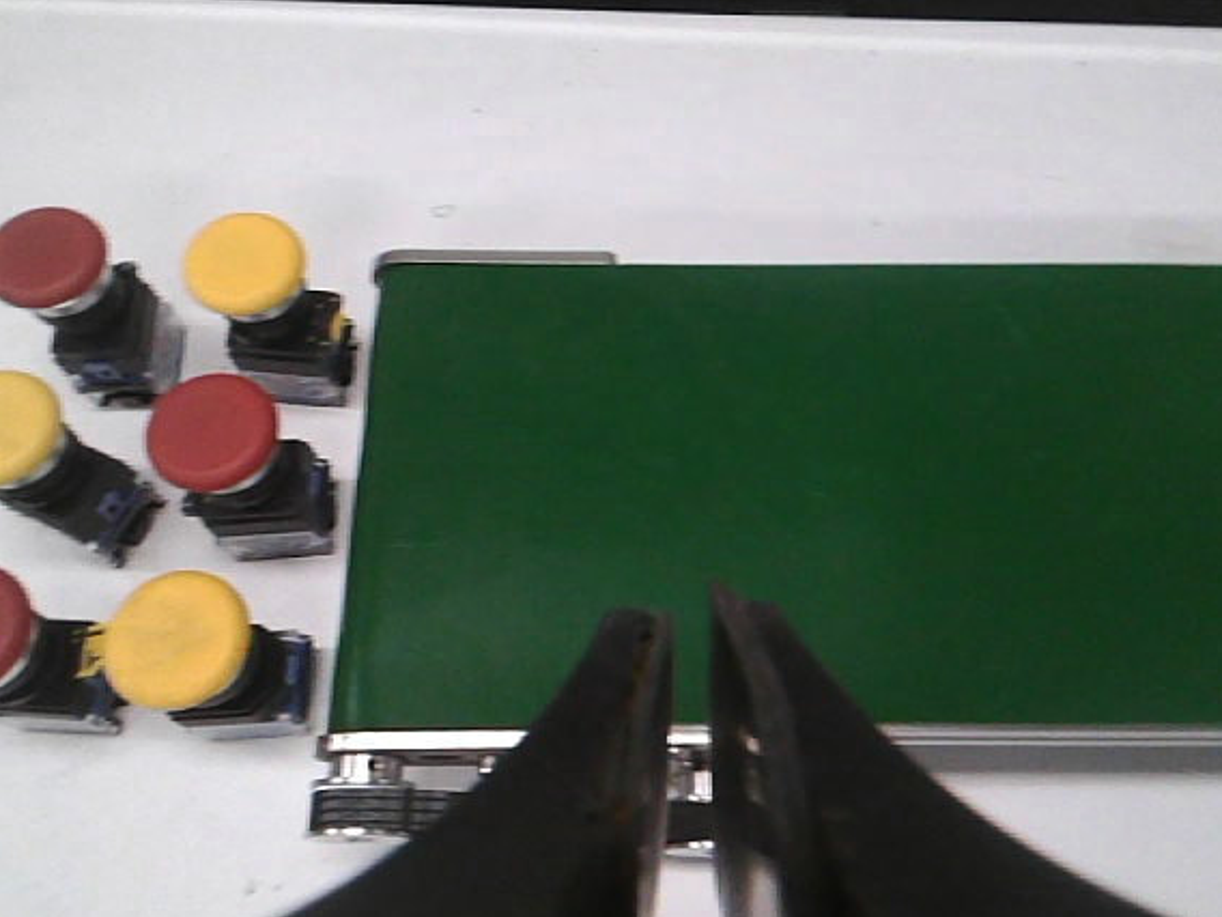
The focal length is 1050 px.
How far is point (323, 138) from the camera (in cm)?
45.5
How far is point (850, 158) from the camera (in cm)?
46.0
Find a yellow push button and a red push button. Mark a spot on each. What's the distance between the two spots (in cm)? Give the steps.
Yellow push button: pixel (26, 403), depth ≈ 31.1 cm
Red push button: pixel (214, 427), depth ≈ 31.1 cm
Gap in the image plane ≈ 5.5 cm
Depth gap = 31.1 - 31.1 = 0.0 cm
Distance = √(gap in the image plane² + depth gap²) = √(5.5² + 0.0²) = 5.5 cm
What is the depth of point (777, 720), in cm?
9.0
